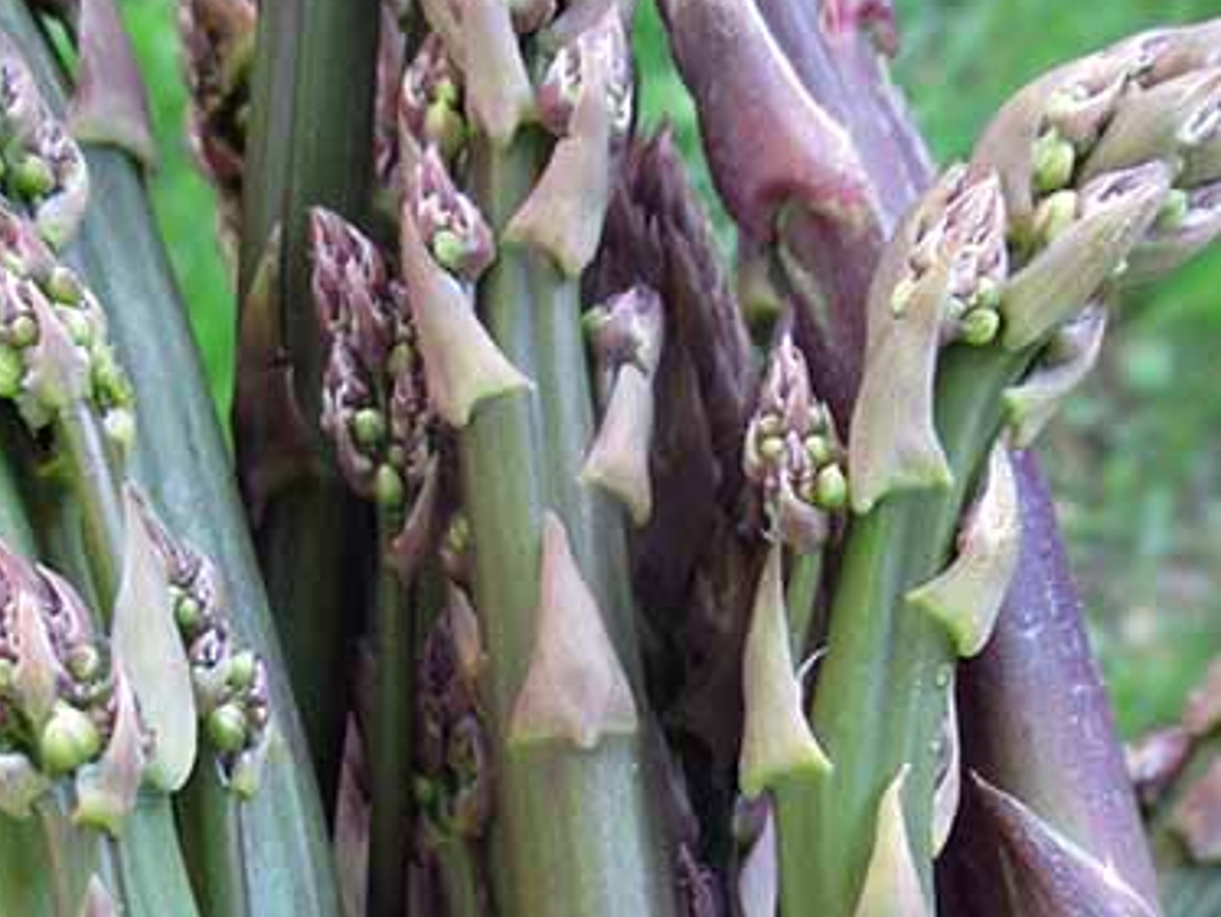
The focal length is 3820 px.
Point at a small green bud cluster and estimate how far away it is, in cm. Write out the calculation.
Pixel: (220, 670)
Edge pixels: (164, 527), (256, 791)
Span in the image = sqrt((256 - 164)^2 + (791 - 527)^2) = 280 px
True span: about 2.1 cm
Depth = focal length * true span / span in the image = 3820 * 2.1 / 280 = 28.6 cm
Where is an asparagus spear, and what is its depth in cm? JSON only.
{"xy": [279, 807], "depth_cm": 30.6}
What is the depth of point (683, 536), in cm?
33.1
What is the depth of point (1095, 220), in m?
0.295
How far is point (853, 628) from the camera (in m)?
0.296
